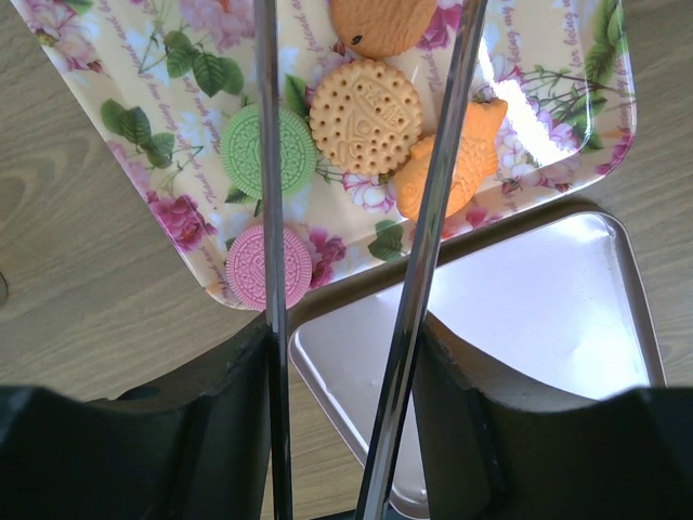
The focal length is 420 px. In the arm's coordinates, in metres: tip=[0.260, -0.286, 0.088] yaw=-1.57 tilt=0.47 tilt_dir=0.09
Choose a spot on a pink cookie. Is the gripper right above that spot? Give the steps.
Pink cookie: at (244, 262)
Where the gripper would land: (353, 240)
Offset right in the picture ~ -0.055 m
Offset up in the picture ~ -0.009 m
Picture right, in the arm's axes = (cos(yaw), sin(yaw)) = (cos(-1.57), sin(-1.57)) = (0.001, -1.000)
Picture up, in the arm's axes = (-sin(yaw), cos(yaw)) = (1.000, 0.001)
Move = offset right * picture right + offset up * picture up = -0.055 * (0.001, -1.000) + (-0.009) * (1.000, 0.001) = (-0.009, 0.055) m
Goal = tip + move = (0.260, -0.286) + (-0.009, 0.055) = (0.251, -0.231) m
Length of the move = sqrt((-0.009)**2 + 0.055**2) = 0.056 m
Lined up (within 0.02 m)? 0.056 >= 0.02, so no
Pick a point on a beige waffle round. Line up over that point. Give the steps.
Beige waffle round: at (366, 114)
Where the gripper would land: (353, 240)
Offset right in the picture ~ 0.006 m
Offset up in the picture ~ 0.062 m
Picture right, in the arm's axes = (cos(yaw), sin(yaw)) = (cos(-1.57), sin(-1.57)) = (0.001, -1.000)
Picture up, in the arm's axes = (-sin(yaw), cos(yaw)) = (1.000, 0.001)
Move = offset right * picture right + offset up * picture up = 0.006 * (0.001, -1.000) + 0.062 * (1.000, 0.001) = (0.062, -0.006) m
Goal = tip + move = (0.260, -0.286) + (0.062, -0.006) = (0.322, -0.292) m
Length of the move = sqrt(0.062**2 + (-0.006)**2) = 0.062 m
Lined up already (within 0.02 m)? 0.062 >= 0.02, so no
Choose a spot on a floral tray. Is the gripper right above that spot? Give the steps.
Floral tray: at (159, 70)
Where the gripper would land: (353, 240)
Offset right in the picture ~ -0.086 m
Offset up in the picture ~ 0.080 m
Picture right, in the arm's axes = (cos(yaw), sin(yaw)) = (cos(-1.57), sin(-1.57)) = (0.001, -1.000)
Picture up, in the arm's axes = (-sin(yaw), cos(yaw)) = (1.000, 0.001)
Move = offset right * picture right + offset up * picture up = -0.086 * (0.001, -1.000) + 0.080 * (1.000, 0.001) = (0.080, 0.086) m
Goal = tip + move = (0.260, -0.286) + (0.080, 0.086) = (0.340, -0.200) m
Length of the move = sqrt(0.080**2 + 0.086**2) = 0.117 m
Lined up (within 0.02 m)? 0.117 >= 0.02, so no
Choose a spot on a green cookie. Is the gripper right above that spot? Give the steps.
Green cookie: at (242, 151)
Where the gripper would land: (353, 240)
Offset right in the picture ~ -0.050 m
Offset up in the picture ~ 0.046 m
Picture right, in the arm's axes = (cos(yaw), sin(yaw)) = (cos(-1.57), sin(-1.57)) = (0.001, -1.000)
Picture up, in the arm's axes = (-sin(yaw), cos(yaw)) = (1.000, 0.001)
Move = offset right * picture right + offset up * picture up = -0.050 * (0.001, -1.000) + 0.046 * (1.000, 0.001) = (0.046, 0.050) m
Goal = tip + move = (0.260, -0.286) + (0.046, 0.050) = (0.306, -0.236) m
Length of the move = sqrt(0.046**2 + 0.050**2) = 0.068 m
Lined up (within 0.02 m)? 0.068 >= 0.02, so no
